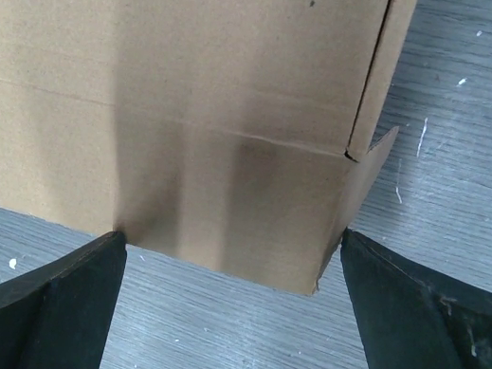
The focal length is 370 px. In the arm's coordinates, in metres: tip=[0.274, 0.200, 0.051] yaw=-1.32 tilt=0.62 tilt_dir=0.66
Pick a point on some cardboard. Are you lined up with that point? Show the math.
Cardboard: pixel (188, 106)
Spot straight below the gripper: (229, 236)
Gap right in the image ≈ -0.005 m
Gap up in the image ≈ 0.053 m
Image right, in the arm's axes = (cos(yaw), sin(yaw)) = (cos(-1.32), sin(-1.32)) = (0.248, -0.969)
Image up, in the arm's axes = (-sin(yaw), cos(yaw)) = (0.969, 0.248)
Move = gap right × image right + gap up × image up = -0.005 × (0.248, -0.969) + 0.053 × (0.969, 0.248) = (0.050, 0.018) m
Target = tip + move = (0.274, 0.200) + (0.050, 0.018) = (0.324, 0.218) m
Length of the move = √(0.050² + 0.018²) = 0.053 m
Lined up (within 0.02 m)? 0.053 ≥ 0.02, so no
